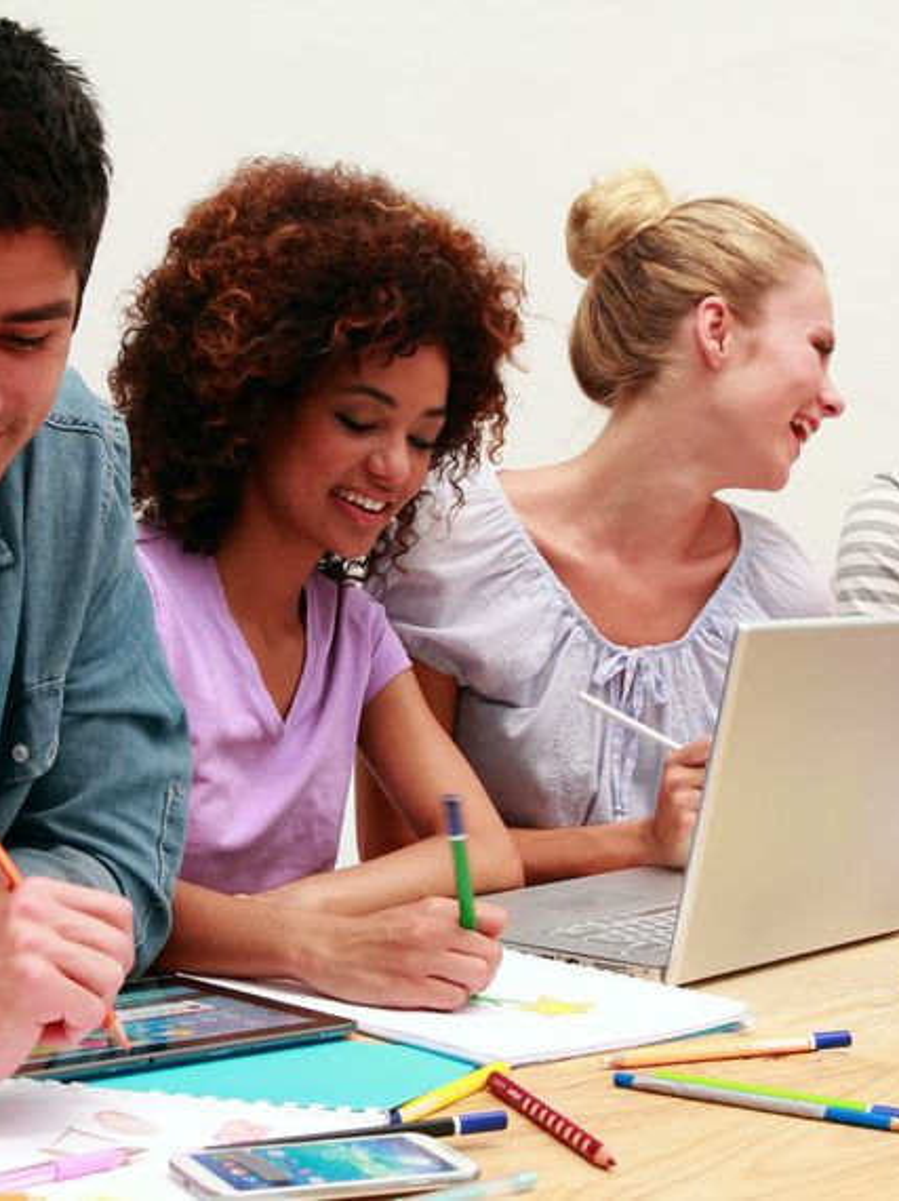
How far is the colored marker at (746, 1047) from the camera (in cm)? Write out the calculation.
Opposite edges: (606, 1064), (854, 1038)
True size parallel to the image plane ≈ 16.2 cm
Size in pixels = √((854 - 606)² + (1064 - 1038)²) = 249 px
Focal length ≈ 2110 px
Depth = focal length · true size / size in pixels = 2110 · 16.2 / 249 = 137.3 cm
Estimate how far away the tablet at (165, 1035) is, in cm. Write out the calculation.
Opposite edges: (18, 1076), (355, 1022)
True size parallel to the image plane ≈ 22.3 cm
Size in pixels = √((355 - 18)² + (1076 - 1022)²) = 341 px
Depth = focal length · true size / size in pixels = 2110 · 22.3 / 341 = 138.0 cm
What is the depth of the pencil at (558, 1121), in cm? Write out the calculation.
Opposite edges: (489, 1076), (615, 1167)
True size parallel to the image plane ≈ 8.8 cm
Size in pixels = √((615 - 489)² + (1167 - 1076)²) = 155 px
Depth = focal length · true size / size in pixels = 2110 · 8.8 / 155 = 119.8 cm
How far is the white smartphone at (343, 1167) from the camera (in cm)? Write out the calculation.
Opposite edges: (179, 1178), (473, 1161)
True size parallel to the image plane ≈ 14.8 cm
Size in pixels = √((473 - 179)² + (1178 - 1161)²) = 294 px
Depth = focal length · true size / size in pixels = 2110 · 14.8 / 294 = 106.2 cm
